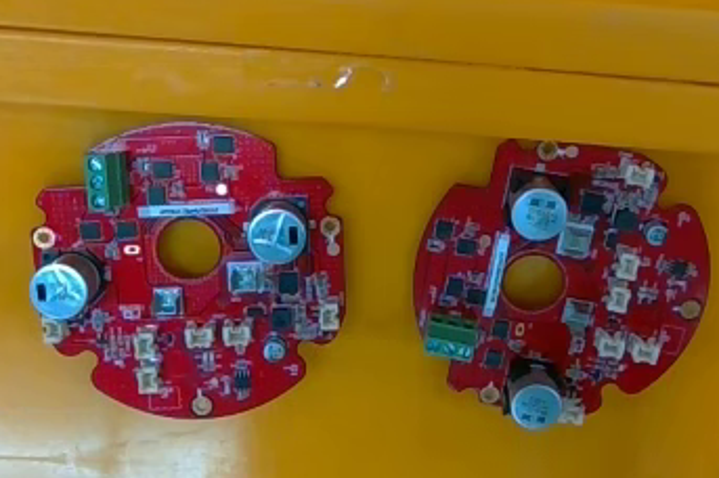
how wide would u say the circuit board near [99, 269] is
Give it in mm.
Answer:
87 millimetres, roughly.
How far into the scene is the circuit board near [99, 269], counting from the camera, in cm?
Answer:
24.5 centimetres from the camera.
